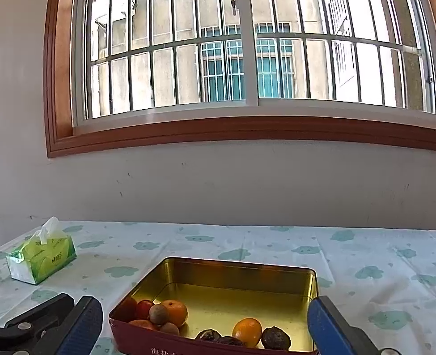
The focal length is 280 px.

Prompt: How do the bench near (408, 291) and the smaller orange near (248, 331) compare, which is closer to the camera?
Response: The smaller orange

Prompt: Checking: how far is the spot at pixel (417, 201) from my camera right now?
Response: 701 mm

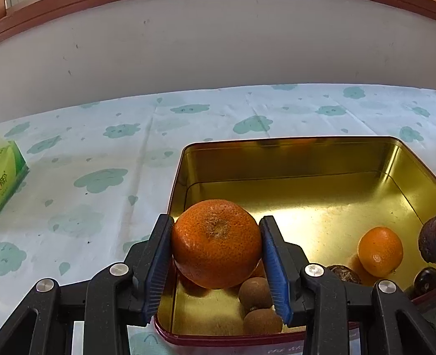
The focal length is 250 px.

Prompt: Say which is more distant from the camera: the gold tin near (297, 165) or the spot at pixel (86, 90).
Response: The spot at pixel (86, 90)

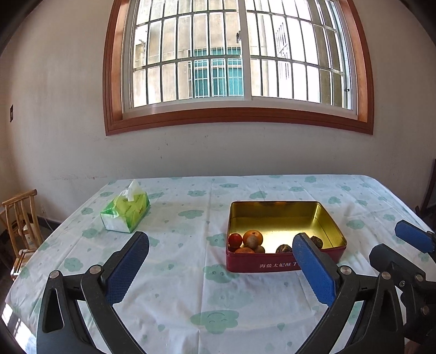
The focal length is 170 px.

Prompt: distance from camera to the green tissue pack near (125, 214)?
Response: 374 mm

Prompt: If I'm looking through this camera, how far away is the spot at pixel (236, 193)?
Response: 572 mm

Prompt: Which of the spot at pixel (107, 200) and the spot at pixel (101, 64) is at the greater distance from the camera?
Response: The spot at pixel (101, 64)

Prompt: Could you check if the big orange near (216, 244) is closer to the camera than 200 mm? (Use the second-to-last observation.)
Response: Yes

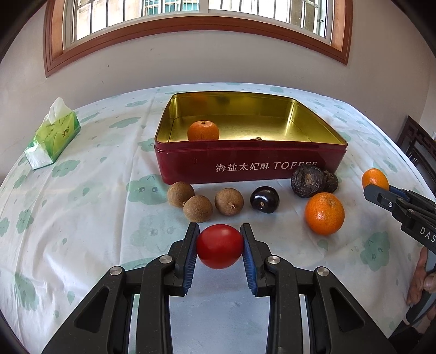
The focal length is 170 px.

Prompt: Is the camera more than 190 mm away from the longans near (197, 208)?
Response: No

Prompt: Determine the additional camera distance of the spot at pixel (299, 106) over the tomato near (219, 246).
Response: 172 mm

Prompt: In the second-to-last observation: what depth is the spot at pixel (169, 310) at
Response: 197 mm

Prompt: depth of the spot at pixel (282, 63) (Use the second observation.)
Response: 586 mm

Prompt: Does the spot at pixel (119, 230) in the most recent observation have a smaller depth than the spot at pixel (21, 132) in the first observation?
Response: Yes

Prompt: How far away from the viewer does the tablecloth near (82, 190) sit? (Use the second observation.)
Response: 271 mm

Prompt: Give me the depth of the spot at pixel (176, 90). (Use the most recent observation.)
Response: 445 mm

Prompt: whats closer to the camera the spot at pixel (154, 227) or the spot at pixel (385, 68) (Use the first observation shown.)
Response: The spot at pixel (154, 227)

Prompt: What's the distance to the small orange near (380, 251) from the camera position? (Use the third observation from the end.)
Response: 154 mm

